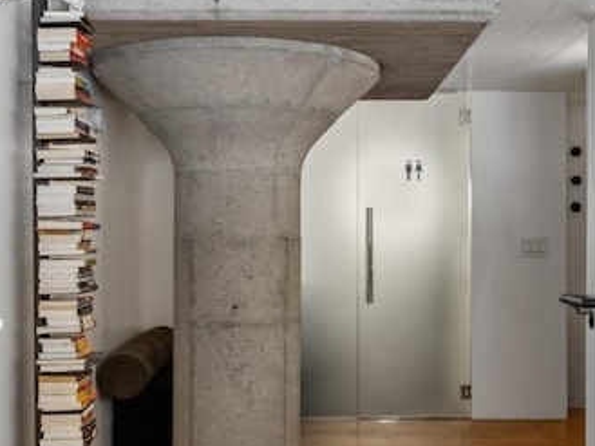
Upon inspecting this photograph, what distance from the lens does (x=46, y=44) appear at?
11.4 feet

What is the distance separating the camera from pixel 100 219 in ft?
17.4

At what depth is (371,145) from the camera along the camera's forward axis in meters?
6.60

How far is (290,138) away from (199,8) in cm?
98

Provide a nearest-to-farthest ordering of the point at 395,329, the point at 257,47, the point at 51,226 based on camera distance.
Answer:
1. the point at 51,226
2. the point at 257,47
3. the point at 395,329

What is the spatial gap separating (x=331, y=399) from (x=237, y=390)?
208 centimetres

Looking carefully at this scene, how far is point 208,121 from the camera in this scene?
181 inches

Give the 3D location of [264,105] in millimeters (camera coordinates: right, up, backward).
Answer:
(-168, 610, -4561)

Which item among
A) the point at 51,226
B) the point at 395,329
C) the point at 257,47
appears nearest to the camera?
the point at 51,226

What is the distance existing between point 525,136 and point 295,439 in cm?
319

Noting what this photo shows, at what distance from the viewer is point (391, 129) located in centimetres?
661

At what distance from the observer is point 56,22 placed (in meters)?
3.49

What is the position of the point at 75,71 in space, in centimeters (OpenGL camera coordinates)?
(-90, 61, -357)

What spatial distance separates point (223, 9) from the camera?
402cm

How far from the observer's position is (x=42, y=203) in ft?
11.4

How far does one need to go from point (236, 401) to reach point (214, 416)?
138mm

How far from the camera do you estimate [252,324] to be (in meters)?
4.64

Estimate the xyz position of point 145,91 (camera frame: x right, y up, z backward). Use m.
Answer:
(-0.79, 0.68, -4.58)

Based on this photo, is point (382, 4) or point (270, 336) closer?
point (382, 4)

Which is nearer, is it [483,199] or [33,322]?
[33,322]

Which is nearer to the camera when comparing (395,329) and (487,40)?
(487,40)

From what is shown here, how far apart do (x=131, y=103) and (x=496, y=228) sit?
3120 millimetres

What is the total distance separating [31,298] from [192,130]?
4.22 feet
